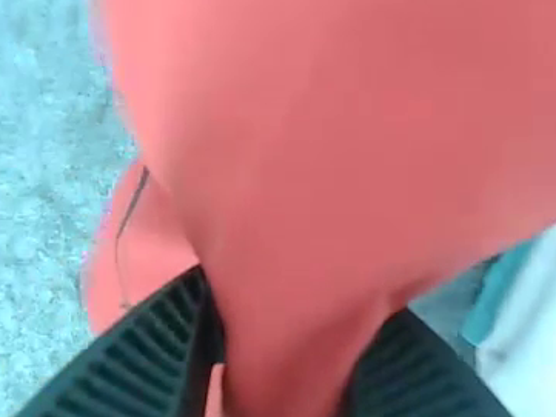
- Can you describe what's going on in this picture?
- Two dark, ridged gripper fingers are pinching a reddish-pink, cloth-like item that fills much of the view. Behind it on the left is a speckled pale blue-green surface, and on the right there is something whitish with a teal strip. The picture is fairly blurry.
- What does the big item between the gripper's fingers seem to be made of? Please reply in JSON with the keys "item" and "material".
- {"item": "large reddish-pink item", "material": "seems to be soft fabric or a similar thin, flexible sheet"}
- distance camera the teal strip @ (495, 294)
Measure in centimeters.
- 21.8 centimetres.
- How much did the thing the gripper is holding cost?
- The photo can't tell me what it cost.
